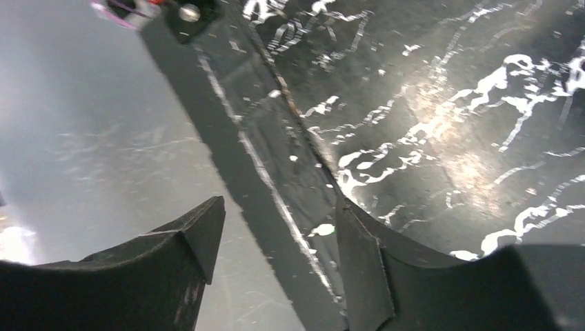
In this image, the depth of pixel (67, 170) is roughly 44.3 cm.
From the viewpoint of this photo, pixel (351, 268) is 11.4 cm away.
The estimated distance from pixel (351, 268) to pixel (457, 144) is 24.5 cm.
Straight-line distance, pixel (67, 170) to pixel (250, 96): 31.3 cm.
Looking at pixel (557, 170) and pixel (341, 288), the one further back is pixel (341, 288).
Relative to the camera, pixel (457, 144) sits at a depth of 30.2 cm.
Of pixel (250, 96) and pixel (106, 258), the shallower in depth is pixel (106, 258).
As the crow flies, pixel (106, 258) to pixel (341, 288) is 32.1 cm.
